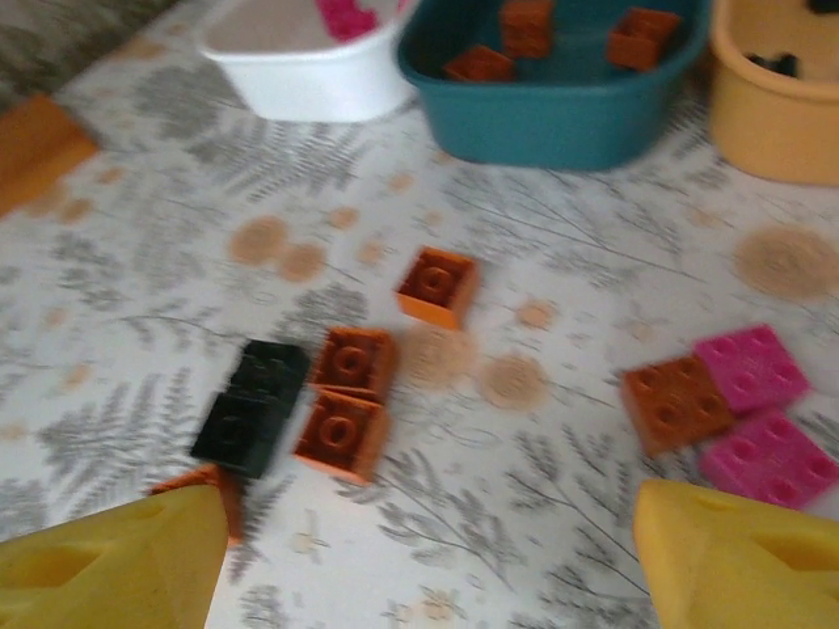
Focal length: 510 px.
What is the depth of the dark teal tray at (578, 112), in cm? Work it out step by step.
Real size ~ 13.3 cm
Opposite edges: (413, 85), (679, 85)
Size in the image = 679 - 413 = 266 px
Depth = focal length * real size / size in the image = 510 * 13.3 / 266 = 25.5 cm
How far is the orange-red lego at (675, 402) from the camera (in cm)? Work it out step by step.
Real size ~ 3.3 cm
Opposite edges: (658, 363), (692, 442)
Size in the image = sqrt((692 - 658)**2 + (442 - 363)**2) = 86 px
Depth = focal length * real size / size in the image = 510 * 3.3 / 86 = 19.6 cm
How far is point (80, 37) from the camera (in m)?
0.570
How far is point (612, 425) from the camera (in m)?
0.217
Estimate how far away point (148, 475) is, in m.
0.251
